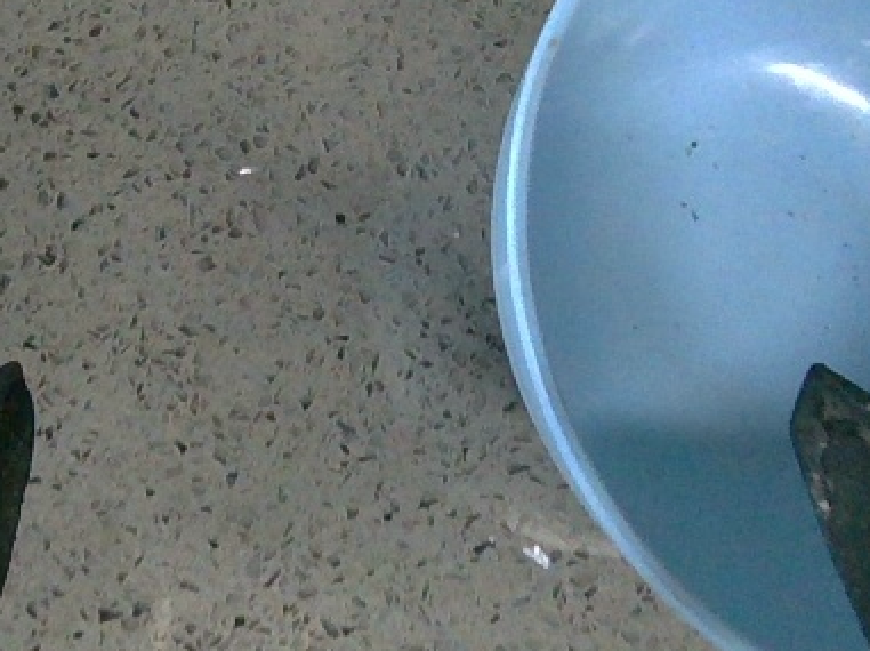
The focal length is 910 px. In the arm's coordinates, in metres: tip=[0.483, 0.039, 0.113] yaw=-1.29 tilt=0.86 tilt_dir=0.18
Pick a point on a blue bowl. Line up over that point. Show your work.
Blue bowl: pixel (772, 170)
Where the gripper would land: (318, 443)
Error right in the picture ≈ 0.092 m
Error up in the picture ≈ 0.055 m
Picture right, in the arm's axes = (cos(yaw), sin(yaw)) = (cos(-1.29), sin(-1.29)) = (0.277, -0.961)
Picture up, in the arm's axes = (-sin(yaw), cos(yaw)) = (0.961, 0.277)
Move = error right · picture right + error up · picture up = 0.092 · (0.277, -0.961) + 0.055 · (0.961, 0.277) = (0.078, -0.073) m
Goal = tip + move = (0.483, 0.039) + (0.078, -0.073) = (0.561, -0.034) m
Length of the move = √(0.078² + (-0.073)²) = 0.107 m
Lined up before moving (within 0.02 m)? 0.107 ≥ 0.02, so no
